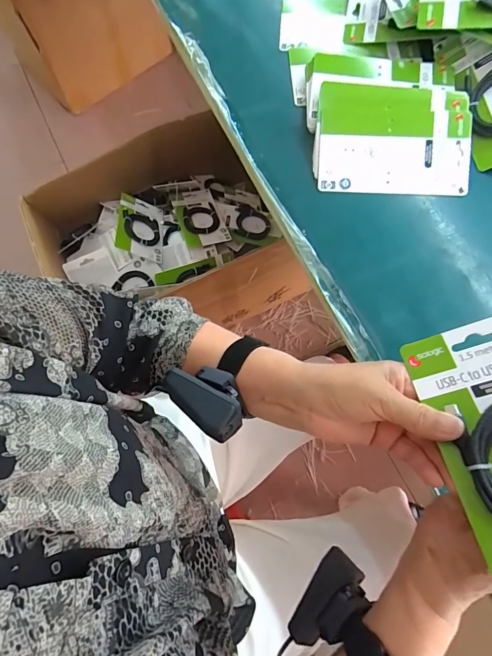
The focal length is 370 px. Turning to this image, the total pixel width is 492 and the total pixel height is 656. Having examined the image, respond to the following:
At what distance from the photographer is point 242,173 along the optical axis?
104.1 cm

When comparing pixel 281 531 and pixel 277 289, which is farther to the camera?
pixel 277 289

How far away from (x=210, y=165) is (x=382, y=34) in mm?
544

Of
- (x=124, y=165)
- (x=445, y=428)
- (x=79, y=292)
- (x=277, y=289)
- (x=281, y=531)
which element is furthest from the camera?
(x=277, y=289)

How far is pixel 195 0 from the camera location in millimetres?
538

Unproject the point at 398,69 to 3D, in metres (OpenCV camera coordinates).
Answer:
(0.211, -0.359, 0.516)

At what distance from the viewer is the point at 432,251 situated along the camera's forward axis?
437mm

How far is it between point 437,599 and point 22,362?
31.0 centimetres

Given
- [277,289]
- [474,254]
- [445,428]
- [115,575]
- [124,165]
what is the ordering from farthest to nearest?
[277,289] → [124,165] → [474,254] → [445,428] → [115,575]

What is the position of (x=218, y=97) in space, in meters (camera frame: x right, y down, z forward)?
(-0.037, -0.310, 0.501)

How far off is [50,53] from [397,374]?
147.5 centimetres

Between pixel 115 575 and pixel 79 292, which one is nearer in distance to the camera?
pixel 115 575

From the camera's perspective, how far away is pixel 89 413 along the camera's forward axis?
24.4 cm

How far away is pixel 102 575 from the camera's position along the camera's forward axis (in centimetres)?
20.3

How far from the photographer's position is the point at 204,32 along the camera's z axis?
531mm

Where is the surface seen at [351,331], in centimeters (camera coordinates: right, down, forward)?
(11.7, 0.4, 41.2)

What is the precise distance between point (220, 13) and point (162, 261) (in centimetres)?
43.6

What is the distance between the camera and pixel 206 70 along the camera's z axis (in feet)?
1.67

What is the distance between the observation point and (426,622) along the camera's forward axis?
25.0 cm

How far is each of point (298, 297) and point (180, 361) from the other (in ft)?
2.99

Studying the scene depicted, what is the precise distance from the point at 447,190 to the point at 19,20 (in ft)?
4.23

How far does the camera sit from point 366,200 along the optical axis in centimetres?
45.7

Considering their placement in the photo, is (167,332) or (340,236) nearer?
(167,332)
